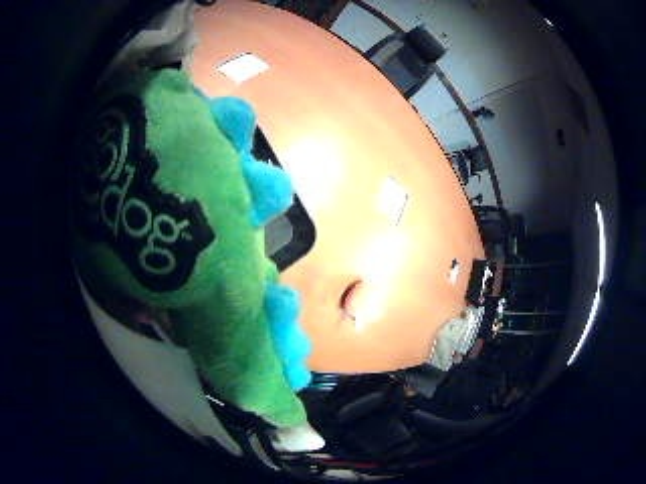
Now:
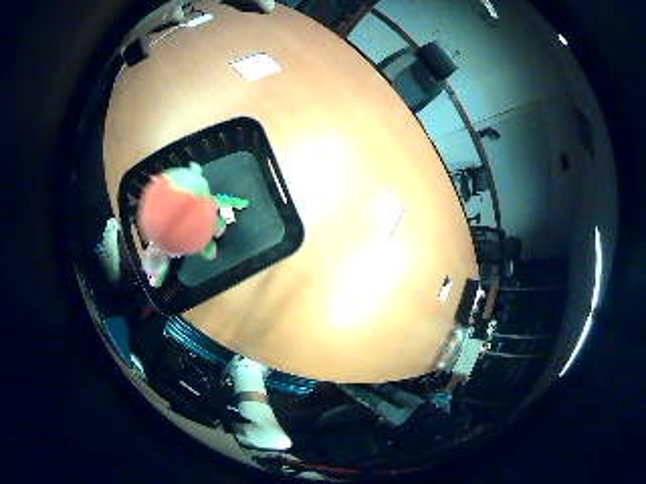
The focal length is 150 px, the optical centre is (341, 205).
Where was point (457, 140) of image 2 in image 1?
[451, 122]
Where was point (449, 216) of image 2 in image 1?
[451, 200]
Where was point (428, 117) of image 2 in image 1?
[422, 102]
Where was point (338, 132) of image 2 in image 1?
[335, 126]
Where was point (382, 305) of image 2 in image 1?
[395, 293]
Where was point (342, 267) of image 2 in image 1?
[354, 260]
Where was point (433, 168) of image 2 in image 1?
[431, 153]
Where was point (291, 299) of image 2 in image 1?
[308, 297]
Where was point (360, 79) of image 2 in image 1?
[350, 71]
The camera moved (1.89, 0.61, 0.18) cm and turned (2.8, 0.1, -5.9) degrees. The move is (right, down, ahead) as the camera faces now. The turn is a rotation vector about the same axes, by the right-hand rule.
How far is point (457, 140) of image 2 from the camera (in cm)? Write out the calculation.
Match in image 1: (451, 122)
Lens distortion: too large to triangulate
Estimated depth ~ 200.7 cm
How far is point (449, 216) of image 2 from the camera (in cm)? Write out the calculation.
Match in image 1: (451, 200)
Lens distortion: too large to triangulate
Estimated depth ~ 90.5 cm
